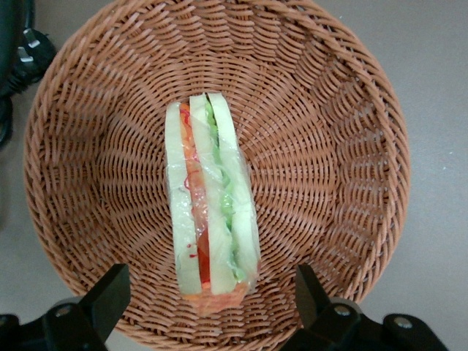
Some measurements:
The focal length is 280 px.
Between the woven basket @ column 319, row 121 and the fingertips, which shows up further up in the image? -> In the image, the woven basket @ column 319, row 121 appears further up.
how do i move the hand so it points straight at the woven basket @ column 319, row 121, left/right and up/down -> Along its own axes, the gripper should go toward the woven basket by 8.2 cm to the right and 8.8 cm up.
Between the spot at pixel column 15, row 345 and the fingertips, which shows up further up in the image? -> In the image, the fingertips appear further up.
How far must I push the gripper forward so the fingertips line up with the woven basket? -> To be level with the woven basket, the gripper must still advance 8.9 cm.
